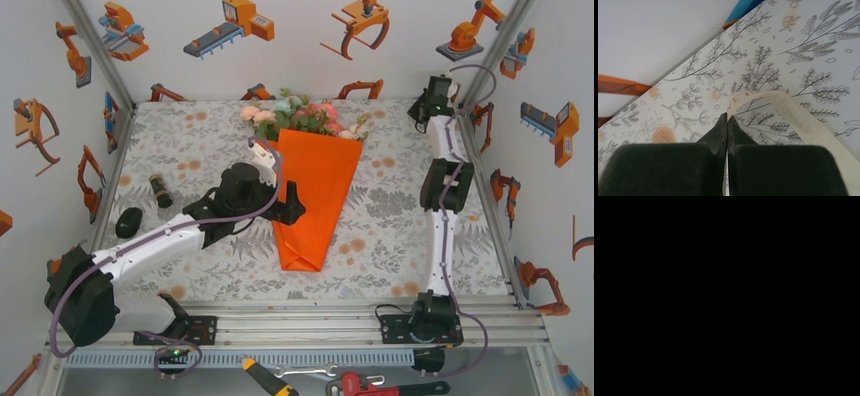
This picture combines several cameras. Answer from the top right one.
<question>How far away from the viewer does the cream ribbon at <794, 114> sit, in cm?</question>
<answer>Around 14.0 cm</answer>
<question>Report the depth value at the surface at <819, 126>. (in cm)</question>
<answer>Around 13.2 cm</answer>
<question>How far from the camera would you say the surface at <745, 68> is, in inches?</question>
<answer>Around 6.3 in</answer>
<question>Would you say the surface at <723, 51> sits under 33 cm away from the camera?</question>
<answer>Yep</answer>
